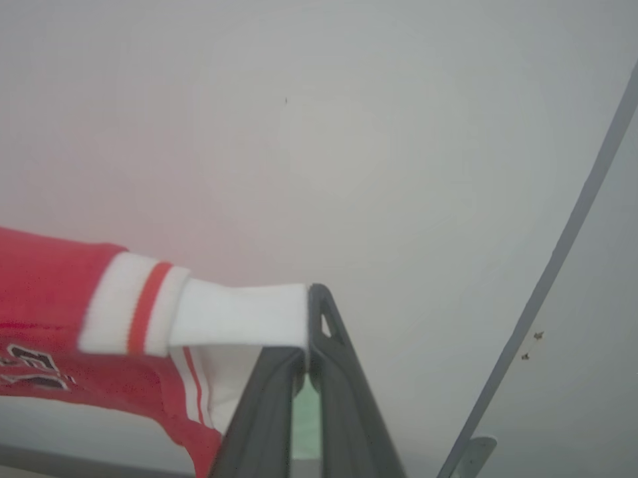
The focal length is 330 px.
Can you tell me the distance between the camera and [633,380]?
434mm

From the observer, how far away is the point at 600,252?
0.347 meters

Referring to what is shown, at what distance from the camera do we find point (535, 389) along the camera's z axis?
441 millimetres

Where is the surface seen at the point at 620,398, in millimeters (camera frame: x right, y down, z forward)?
(413, 219, 450)

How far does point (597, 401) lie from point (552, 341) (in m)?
0.151

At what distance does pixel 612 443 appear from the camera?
49.9 cm

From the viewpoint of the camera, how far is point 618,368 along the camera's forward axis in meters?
0.422

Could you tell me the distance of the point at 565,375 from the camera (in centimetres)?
42.8

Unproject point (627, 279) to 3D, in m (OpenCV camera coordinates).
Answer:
(0.335, 0.044, 0.361)

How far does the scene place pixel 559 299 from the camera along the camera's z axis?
0.374 m

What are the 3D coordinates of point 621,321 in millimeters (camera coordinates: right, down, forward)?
(353, 97, 388)

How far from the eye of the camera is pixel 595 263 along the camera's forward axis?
13.87 inches

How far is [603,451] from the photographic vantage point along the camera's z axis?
509 mm
